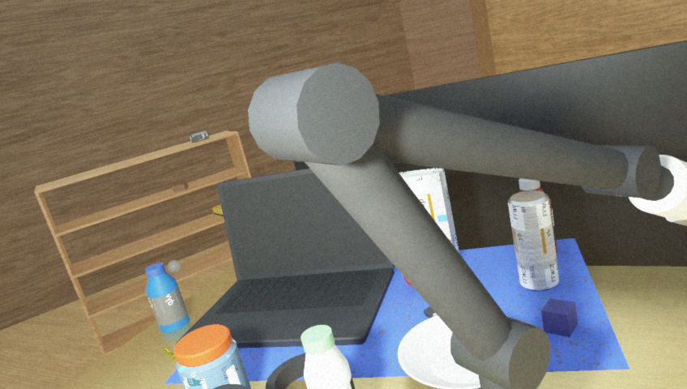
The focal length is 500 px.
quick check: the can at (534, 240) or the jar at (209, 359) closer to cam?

jar

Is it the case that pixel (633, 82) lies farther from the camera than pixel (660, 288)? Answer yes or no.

Yes.

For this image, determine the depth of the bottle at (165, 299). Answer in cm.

83.3

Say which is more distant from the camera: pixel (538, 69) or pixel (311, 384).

pixel (538, 69)

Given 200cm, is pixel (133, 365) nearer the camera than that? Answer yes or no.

Yes.

